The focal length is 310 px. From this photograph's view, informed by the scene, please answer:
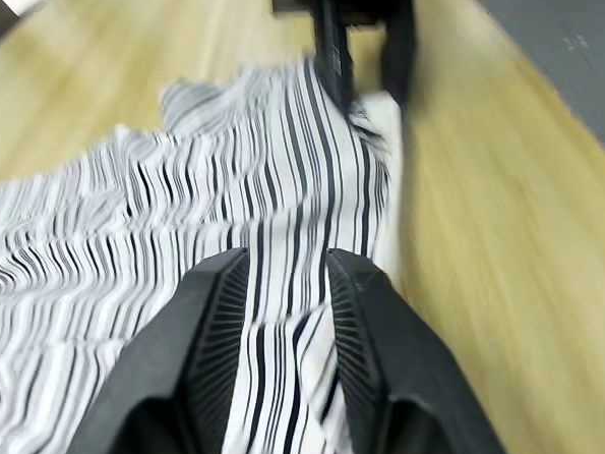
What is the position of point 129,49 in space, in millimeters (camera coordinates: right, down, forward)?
(-263, -270, 478)

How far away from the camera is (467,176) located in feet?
0.541

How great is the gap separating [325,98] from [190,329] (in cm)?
19.8

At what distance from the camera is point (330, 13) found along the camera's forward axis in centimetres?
19.5

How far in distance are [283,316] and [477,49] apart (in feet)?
0.728

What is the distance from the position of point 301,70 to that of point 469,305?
20.7 cm

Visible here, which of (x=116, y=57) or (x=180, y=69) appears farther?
(x=116, y=57)

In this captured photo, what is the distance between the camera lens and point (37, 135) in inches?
15.67

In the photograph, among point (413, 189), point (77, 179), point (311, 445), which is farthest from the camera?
point (77, 179)

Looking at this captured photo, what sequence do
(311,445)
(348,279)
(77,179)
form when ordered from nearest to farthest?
(348,279) → (311,445) → (77,179)

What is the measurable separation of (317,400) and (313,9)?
0.722 ft

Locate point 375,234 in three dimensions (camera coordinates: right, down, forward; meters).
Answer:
(0.038, 0.004, 0.161)

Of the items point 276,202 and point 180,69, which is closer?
point 276,202

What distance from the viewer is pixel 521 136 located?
17.0cm

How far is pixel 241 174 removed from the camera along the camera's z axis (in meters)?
0.213

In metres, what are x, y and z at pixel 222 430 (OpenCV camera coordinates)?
(-0.018, 0.047, 0.068)

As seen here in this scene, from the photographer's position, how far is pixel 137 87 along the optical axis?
379 mm

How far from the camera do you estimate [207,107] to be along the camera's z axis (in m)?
0.276

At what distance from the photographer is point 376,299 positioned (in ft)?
0.224

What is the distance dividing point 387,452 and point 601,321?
11.2cm

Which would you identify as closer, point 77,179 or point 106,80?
point 77,179

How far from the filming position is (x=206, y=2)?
485mm

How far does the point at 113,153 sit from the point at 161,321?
0.282 meters
